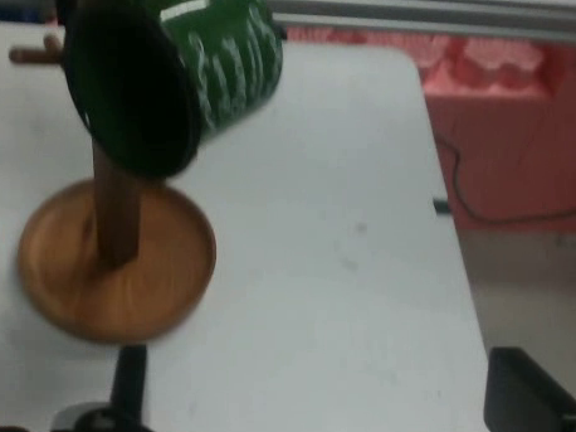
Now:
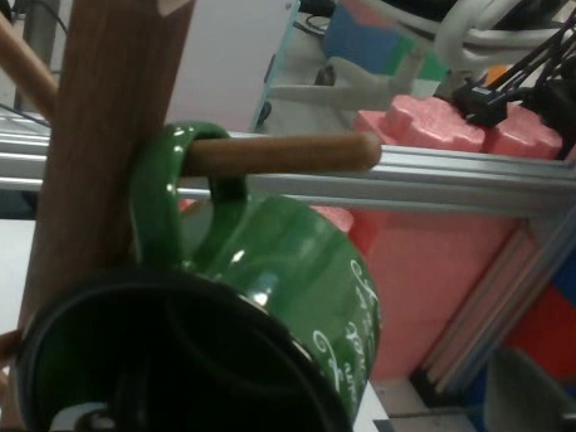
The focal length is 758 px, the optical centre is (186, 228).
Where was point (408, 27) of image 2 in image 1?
out of view
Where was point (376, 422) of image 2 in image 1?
[436, 202]
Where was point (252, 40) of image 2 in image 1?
out of view
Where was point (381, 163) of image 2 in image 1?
out of view
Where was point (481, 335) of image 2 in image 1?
out of view
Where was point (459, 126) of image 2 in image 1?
out of view
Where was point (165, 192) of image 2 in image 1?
out of view
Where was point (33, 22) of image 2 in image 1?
out of view
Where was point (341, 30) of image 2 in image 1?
out of view
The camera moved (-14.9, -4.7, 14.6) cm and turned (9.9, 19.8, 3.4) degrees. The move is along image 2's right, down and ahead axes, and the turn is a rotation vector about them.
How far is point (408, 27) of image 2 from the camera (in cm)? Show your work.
Match in image 1: out of view, so can't triangulate
Depth by eye: about 172.8 cm
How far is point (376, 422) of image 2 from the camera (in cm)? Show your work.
Match in image 1: (436, 202)
Lens distortion: small
With the camera's turn undone = (436, 202) rotated by (-9.9, -19.8, -3.4) degrees = (168, 326)
Parallax in x = 168 - 376 = -208 px
Pixels from centre = 168 - 186 = -18 px
Depth = (focal length * move right - pixels from centre * move ahead) / parallax = (758 * (-14.9) - (-18) * 14.6) / (-208) = (-11294.2 - (-262.8)) / (-208) = -11031.4 / (-208) = 53.0 cm
